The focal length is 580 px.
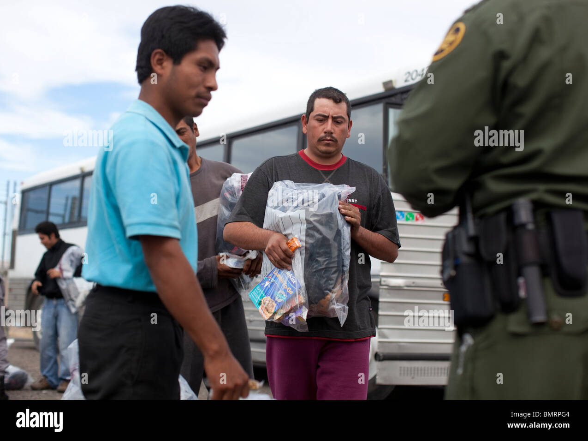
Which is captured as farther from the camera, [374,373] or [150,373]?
[374,373]

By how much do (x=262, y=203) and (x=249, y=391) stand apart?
139 centimetres

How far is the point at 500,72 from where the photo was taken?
1.58 meters

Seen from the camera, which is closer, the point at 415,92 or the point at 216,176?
the point at 415,92

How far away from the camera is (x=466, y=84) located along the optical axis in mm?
1583

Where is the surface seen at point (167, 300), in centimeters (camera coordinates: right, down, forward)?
(-37, 23, 168)

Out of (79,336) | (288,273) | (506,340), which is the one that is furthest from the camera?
(288,273)

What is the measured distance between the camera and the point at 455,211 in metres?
6.00

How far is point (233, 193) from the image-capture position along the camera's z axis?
3.34m

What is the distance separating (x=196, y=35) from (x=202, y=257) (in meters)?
1.67

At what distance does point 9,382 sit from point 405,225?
17.8ft

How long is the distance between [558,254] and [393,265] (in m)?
4.25

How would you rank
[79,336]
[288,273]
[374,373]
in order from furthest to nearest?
[374,373], [288,273], [79,336]

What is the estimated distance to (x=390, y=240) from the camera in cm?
302

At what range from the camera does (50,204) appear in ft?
42.4

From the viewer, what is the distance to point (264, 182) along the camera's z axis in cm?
306

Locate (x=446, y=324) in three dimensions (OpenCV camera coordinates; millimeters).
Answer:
(1485, 1012, 5628)

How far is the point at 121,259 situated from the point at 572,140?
52.7 inches

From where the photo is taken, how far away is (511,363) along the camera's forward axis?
149cm

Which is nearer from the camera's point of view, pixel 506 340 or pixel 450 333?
pixel 506 340

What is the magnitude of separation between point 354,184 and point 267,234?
0.57m

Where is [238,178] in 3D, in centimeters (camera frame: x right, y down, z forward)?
(-32, -24, 336)
